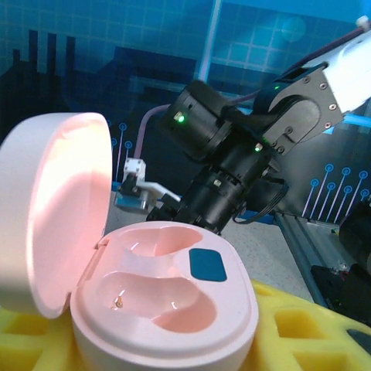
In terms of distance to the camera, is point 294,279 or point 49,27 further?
point 49,27

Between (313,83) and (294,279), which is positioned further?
(294,279)

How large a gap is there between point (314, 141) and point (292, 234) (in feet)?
0.668

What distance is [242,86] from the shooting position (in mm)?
634

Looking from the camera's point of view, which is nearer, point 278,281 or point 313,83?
point 313,83

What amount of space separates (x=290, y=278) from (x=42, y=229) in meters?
0.482

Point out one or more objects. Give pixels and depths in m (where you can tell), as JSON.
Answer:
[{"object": "lid", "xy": [42, 208]}, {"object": "open pink charging case", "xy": [168, 309], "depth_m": 0.061}]

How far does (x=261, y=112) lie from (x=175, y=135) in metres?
0.090

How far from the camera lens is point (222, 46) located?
0.611m

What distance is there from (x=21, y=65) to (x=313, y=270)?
71.8 centimetres

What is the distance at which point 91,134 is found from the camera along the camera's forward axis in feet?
0.257

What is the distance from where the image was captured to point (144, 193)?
0.329 meters

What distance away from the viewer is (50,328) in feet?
0.188

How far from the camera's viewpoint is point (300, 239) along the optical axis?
609mm

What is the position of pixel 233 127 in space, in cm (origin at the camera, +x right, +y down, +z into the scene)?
(5.0, -6.0, 31.8)

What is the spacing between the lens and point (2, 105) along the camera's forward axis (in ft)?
2.232

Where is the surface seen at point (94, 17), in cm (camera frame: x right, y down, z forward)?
(-18.9, -34.9, 60.5)

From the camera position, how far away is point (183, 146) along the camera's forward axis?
31.7cm
